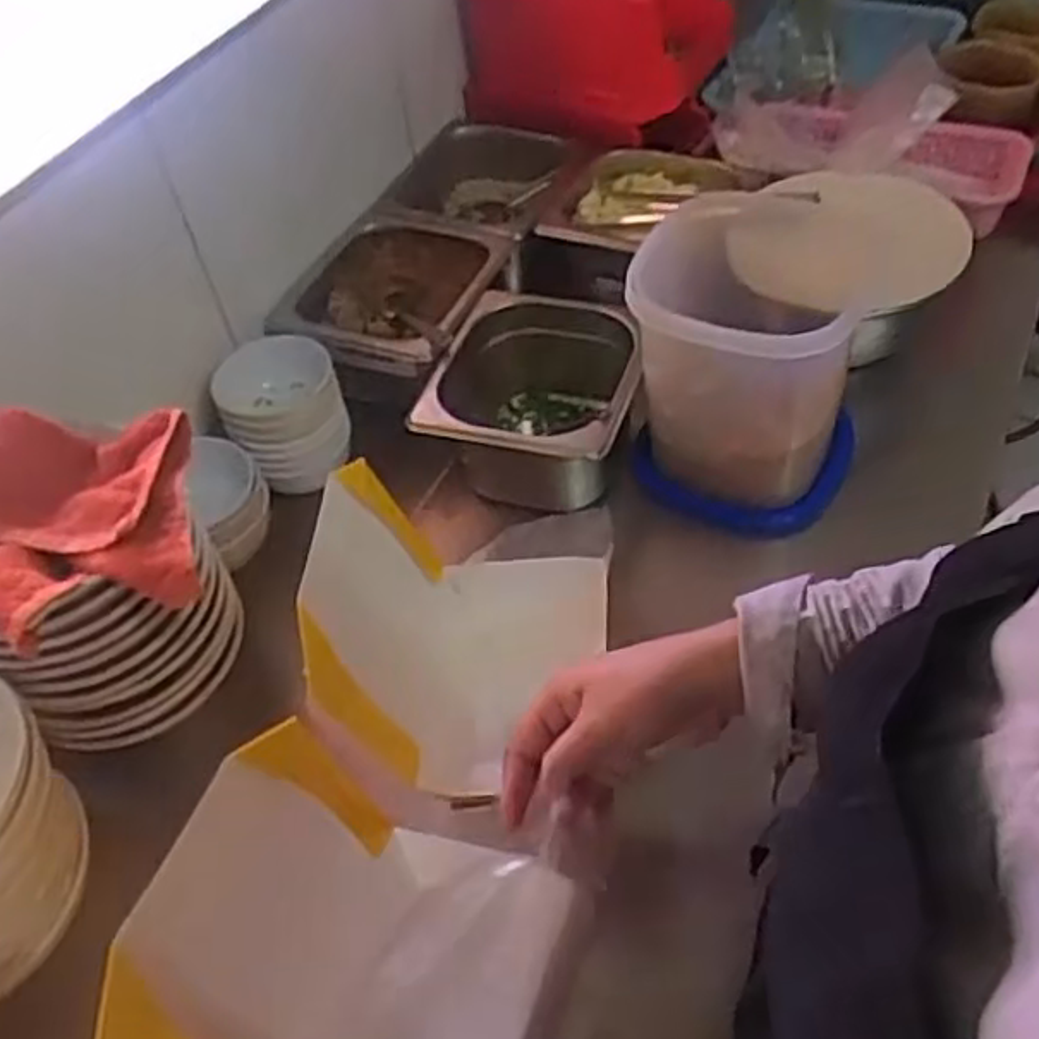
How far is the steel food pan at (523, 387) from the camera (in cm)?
83.0
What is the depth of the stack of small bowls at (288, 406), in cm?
82.4
